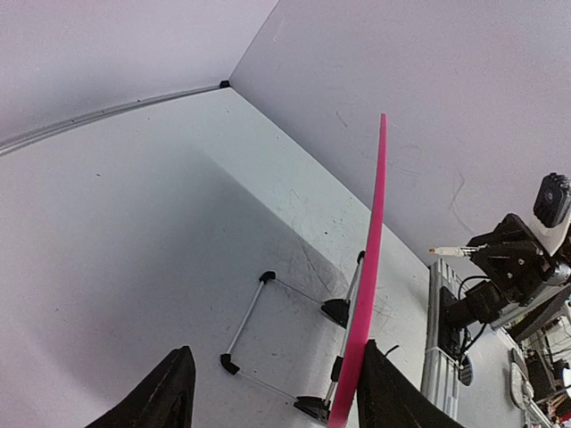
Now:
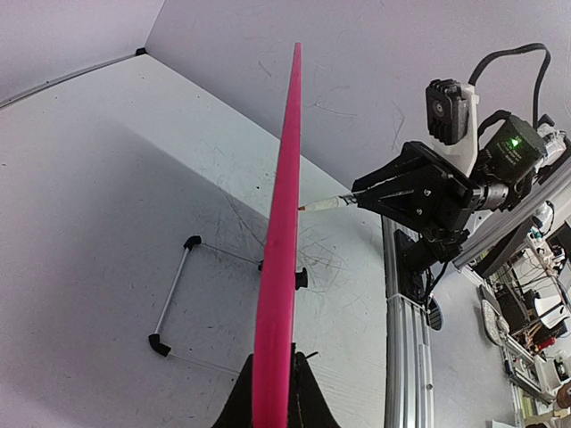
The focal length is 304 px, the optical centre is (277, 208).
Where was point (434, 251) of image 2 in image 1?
[477, 312]
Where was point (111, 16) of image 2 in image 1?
[205, 48]
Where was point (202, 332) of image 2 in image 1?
[266, 357]
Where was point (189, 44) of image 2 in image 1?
[272, 84]
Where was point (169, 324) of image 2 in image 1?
[239, 346]
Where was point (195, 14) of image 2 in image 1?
[281, 57]
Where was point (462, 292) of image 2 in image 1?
[494, 353]
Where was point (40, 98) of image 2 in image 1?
[133, 116]
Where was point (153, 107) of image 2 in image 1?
[237, 142]
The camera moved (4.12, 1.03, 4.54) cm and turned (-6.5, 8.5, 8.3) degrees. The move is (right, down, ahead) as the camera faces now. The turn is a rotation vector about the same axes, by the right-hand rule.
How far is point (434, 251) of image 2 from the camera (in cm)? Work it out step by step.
Same point in image 1: (477, 312)
Lens distortion: too large to triangulate
Depth by eye ~ 53.9 cm
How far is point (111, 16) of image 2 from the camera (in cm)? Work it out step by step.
Same point in image 1: (205, 48)
Lens distortion: too large to triangulate
Depth by eye ~ 45.8 cm
